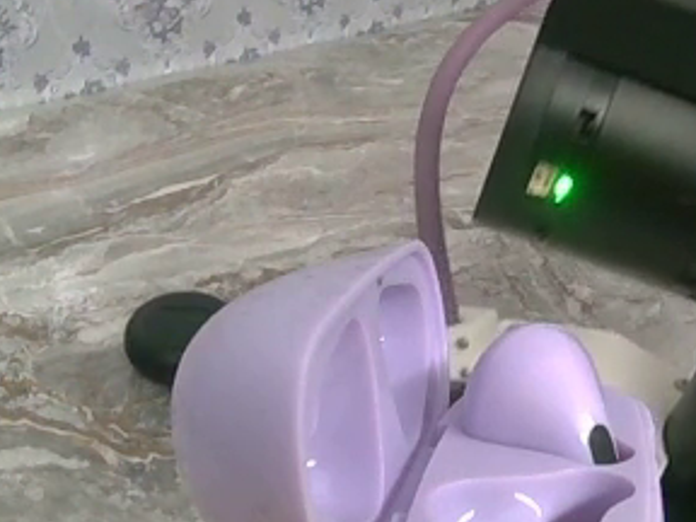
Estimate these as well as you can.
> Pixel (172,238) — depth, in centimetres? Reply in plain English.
Pixel (172,238) appears at a camera distance of 50.5 cm.
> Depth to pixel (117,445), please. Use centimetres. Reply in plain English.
Looking through the camera, pixel (117,445) is about 39.4 cm away.
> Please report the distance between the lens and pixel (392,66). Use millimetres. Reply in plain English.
Seen from the camera, pixel (392,66) lies at a depth of 685 mm.
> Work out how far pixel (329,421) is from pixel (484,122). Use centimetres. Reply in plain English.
The distance of pixel (329,421) from pixel (484,122) is about 57.1 cm.
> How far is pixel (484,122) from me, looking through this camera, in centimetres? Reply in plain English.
Pixel (484,122) has a depth from the camera of 63.0 cm.
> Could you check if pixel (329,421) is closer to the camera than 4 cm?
No
